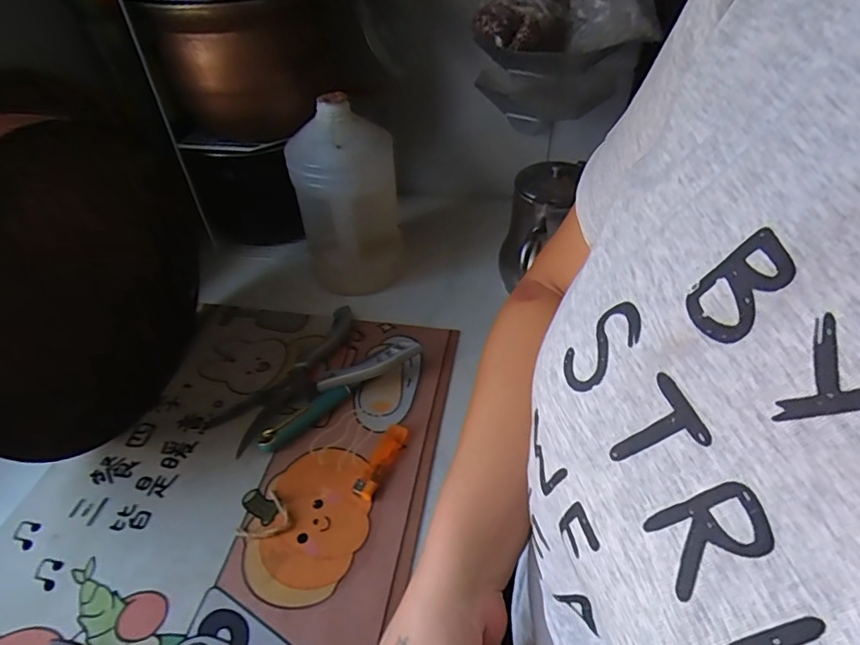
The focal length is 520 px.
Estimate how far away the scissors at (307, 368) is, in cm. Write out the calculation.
Edge pixels: (236, 453), (421, 346)
True span parallel to the image plane: about 24.5 cm
Apparent span = sqrt((421 - 236)^2 + (453 - 346)^2) = 214 px
Depth = focal length * true span / apparent span = 520 * 24.5 / 214 = 59.5 cm
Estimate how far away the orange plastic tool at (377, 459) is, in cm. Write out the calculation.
Edge pixels: (402, 425), (359, 497)
True span parallel to the image plane: about 8.5 cm
Apparent span = sqrt((402 - 359)^2 + (497 - 425)^2) = 84 px
Depth = focal length * true span / apparent span = 520 * 8.5 / 84 = 52.6 cm
